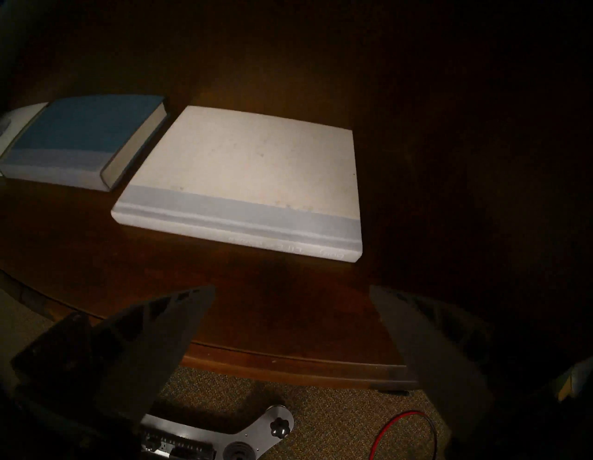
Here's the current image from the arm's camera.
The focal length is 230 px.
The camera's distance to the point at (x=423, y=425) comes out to 0.714 m.
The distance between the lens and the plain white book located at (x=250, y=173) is 0.238 m.
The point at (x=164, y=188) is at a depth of 0.213 m.
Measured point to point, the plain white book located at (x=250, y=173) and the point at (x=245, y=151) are 0.037 m apart.
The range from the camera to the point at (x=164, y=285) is 0.184 m.
